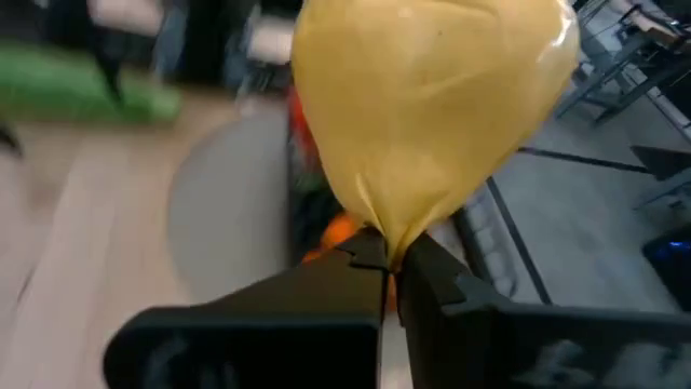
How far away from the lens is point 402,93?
0.101 meters

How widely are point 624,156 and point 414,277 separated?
3.848 meters

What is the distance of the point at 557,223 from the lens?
6.734 ft

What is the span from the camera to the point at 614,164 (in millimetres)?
2870

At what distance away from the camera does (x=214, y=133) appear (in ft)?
1.490

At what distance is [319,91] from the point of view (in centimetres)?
11.0

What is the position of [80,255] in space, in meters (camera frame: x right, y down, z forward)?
(-0.242, 0.055, 0.315)

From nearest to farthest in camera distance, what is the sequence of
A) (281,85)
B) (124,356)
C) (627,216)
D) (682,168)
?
(124,356) → (281,85) → (627,216) → (682,168)

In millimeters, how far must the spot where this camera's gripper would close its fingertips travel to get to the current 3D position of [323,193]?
291

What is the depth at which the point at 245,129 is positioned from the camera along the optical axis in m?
0.481

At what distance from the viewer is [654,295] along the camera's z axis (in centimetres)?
202.7

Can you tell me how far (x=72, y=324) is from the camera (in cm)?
28.5

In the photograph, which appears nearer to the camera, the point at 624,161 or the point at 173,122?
the point at 173,122

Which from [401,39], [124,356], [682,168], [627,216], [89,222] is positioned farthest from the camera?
[682,168]

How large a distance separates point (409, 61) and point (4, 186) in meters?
0.406

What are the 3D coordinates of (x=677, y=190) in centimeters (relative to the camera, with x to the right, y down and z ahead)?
(272.0, -3.6, 283.2)

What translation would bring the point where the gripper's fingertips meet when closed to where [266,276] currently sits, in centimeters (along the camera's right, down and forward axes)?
(-9.5, 6.8, 26.3)

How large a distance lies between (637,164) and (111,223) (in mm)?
3888

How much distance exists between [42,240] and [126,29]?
319 mm

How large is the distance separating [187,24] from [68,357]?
15.01 inches

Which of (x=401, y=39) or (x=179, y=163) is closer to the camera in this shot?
(x=401, y=39)

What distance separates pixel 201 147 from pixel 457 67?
39.8 cm

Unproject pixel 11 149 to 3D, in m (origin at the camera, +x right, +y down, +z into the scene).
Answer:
(-0.332, -0.045, 0.343)

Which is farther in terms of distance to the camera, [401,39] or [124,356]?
[401,39]

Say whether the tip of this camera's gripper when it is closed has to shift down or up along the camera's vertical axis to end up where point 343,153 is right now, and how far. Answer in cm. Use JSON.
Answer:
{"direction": "up", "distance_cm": 3.1}

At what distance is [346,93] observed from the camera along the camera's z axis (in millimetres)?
106

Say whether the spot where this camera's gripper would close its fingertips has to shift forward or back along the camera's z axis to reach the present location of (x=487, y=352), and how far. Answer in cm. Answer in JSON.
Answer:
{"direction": "back", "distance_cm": 6.9}
